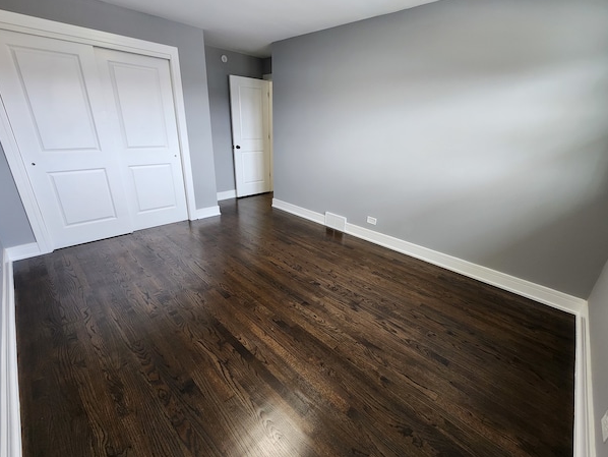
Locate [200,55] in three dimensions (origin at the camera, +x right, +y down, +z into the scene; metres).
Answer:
(-1.39, -2.34, 3.53)

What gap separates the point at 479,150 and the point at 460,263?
3.71 ft

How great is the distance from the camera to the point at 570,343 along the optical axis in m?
1.86

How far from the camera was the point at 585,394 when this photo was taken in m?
1.43

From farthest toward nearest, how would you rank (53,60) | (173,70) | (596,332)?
(173,70), (53,60), (596,332)

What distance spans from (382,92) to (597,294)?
2572mm

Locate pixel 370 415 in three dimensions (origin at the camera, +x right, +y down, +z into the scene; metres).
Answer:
(0.35, 0.98, 1.40)

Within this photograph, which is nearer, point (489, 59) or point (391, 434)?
point (391, 434)

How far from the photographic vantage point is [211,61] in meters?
4.29

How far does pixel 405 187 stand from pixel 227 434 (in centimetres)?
271

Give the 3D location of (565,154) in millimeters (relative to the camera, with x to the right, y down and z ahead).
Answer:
(2025, -576, 2014)

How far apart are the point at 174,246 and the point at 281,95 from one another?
2.73 metres

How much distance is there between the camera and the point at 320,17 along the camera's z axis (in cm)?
289

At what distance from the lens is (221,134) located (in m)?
4.78

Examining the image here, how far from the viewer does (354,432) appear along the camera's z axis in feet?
4.33

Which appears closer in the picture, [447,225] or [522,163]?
[522,163]

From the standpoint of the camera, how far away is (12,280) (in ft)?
7.87

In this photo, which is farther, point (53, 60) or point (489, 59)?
point (53, 60)

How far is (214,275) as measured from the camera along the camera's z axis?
2596 mm

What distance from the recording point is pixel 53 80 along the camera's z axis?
264 centimetres

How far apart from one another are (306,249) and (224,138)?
9.60 feet

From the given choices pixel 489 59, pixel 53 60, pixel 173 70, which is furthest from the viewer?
pixel 173 70

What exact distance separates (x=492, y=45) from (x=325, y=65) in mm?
1860
